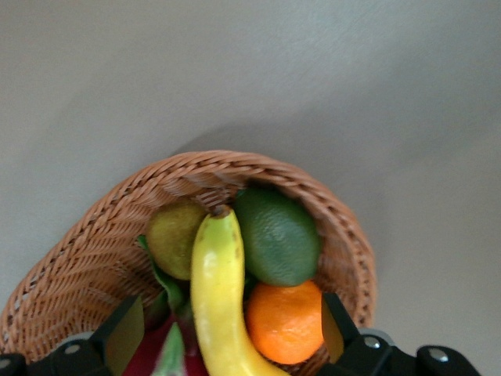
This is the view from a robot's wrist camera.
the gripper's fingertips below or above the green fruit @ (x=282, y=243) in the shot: below
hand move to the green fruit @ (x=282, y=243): right: 0.033m, then up: 0.015m, then forward: 0.055m
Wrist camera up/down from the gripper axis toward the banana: down
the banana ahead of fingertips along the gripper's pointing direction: 0.046m
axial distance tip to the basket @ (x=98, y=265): 0.111m
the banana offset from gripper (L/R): left: 0.006m
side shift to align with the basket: left: 0.129m
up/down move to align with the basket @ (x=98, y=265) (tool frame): down: 0.023m
